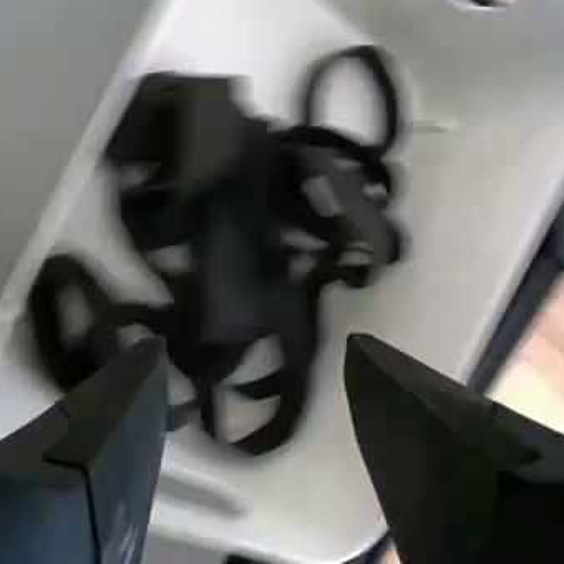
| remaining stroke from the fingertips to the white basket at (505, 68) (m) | 0.117 |
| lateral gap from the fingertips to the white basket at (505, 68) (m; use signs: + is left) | -0.098 |
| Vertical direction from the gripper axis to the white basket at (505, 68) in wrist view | up |
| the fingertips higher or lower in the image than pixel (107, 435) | higher |
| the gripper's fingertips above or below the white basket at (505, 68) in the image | below |
